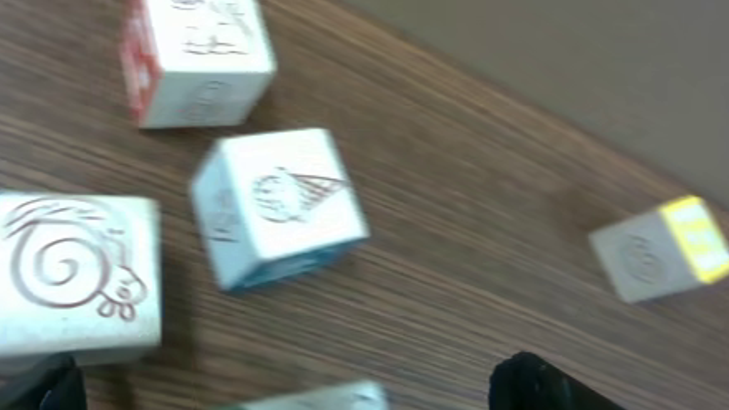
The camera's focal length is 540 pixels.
(1) Horizontally speaking, is the white cube at (71, 296) right of the tool tip? Answer yes or no.
Solution: no
(2) In this image, is the pale wooden cube at (273, 197) less than 0.03 metres from the tips of the fingers? Answer yes or no.
Solution: no
(3) What's the depth of the white cube at (71, 296) in this frame, in m? Just the number.
Solution: 0.100
